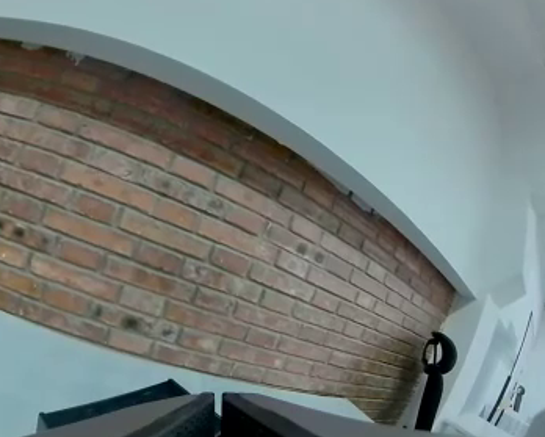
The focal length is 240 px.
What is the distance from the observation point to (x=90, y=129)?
0.453m

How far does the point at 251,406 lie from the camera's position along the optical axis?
0.078 m

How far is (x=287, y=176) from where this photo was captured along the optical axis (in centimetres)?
69.1

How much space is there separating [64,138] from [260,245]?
0.558 metres

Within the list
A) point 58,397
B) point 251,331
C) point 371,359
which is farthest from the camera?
point 371,359

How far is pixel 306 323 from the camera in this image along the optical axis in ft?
2.297

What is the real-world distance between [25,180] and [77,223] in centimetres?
16.8

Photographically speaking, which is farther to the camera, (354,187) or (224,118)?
(354,187)

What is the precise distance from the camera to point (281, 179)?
26.81 inches

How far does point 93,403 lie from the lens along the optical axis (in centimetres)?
18.2

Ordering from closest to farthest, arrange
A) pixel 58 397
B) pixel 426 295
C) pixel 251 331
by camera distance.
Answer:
1. pixel 58 397
2. pixel 251 331
3. pixel 426 295

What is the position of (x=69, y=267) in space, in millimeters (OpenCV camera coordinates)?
(-453, 89, 403)

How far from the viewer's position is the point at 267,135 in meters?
0.668

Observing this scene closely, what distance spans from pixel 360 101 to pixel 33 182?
33.42 inches

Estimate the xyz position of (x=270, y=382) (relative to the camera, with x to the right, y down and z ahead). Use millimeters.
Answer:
(14, 506, 627)

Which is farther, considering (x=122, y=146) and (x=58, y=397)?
(x=122, y=146)

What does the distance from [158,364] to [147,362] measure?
0.031 metres

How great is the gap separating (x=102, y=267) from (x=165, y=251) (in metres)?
0.154

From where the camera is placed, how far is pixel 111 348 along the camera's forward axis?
0.424 metres

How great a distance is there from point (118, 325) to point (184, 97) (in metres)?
0.593

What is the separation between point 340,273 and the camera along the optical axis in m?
0.774

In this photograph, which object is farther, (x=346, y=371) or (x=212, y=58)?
(x=346, y=371)

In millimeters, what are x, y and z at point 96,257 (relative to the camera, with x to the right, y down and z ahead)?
(-395, 72, 436)
